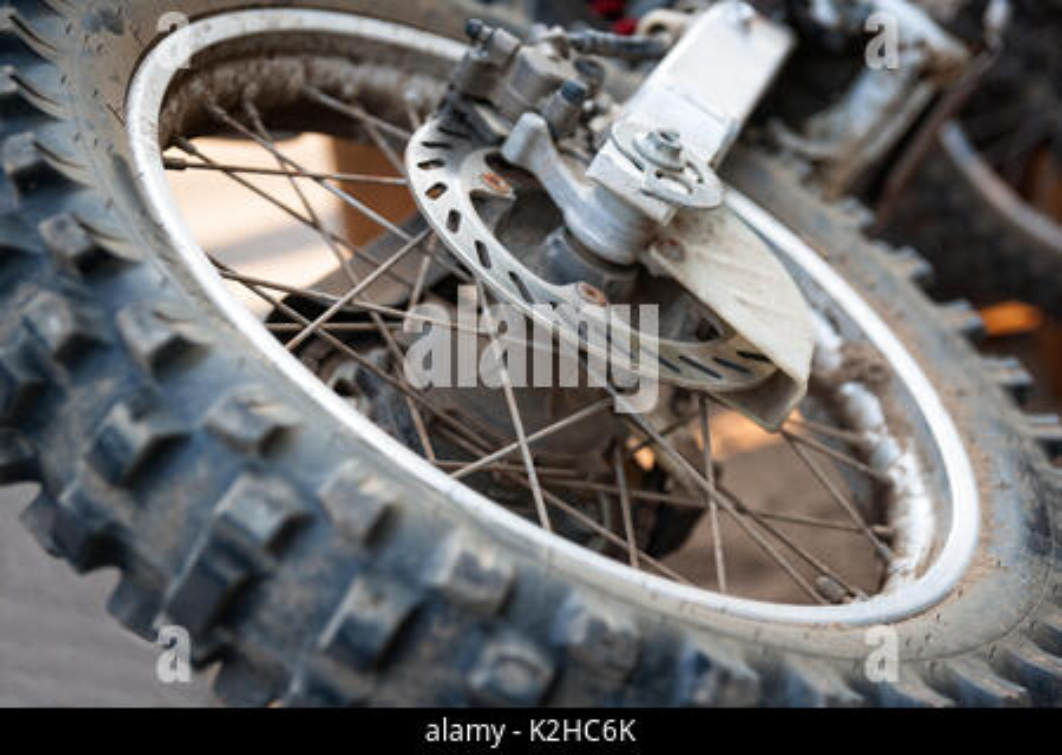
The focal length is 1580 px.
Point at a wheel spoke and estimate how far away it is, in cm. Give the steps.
Position in the image: (720, 501)
Edges: (610, 390), (822, 602)
Apparent size = √((822 − 610)² + (602 − 390)²) = 300 px
Actual size ≈ 15.2 cm
Depth = focal length × actual size / apparent size = 1580 × 15.2 / 300 = 80.1 cm
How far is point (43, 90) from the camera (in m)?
0.731
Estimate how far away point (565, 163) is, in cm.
82.9
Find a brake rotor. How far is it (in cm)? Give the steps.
Position in the image: (543, 300)
Edges: (407, 163), (746, 390)
Apparent size = √((746 − 407)² + (390 − 163)²) = 408 px
Actual size ≈ 20.3 cm
Depth = focal length × actual size / apparent size = 1580 × 20.3 / 408 = 78.6 cm
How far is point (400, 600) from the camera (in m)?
0.626
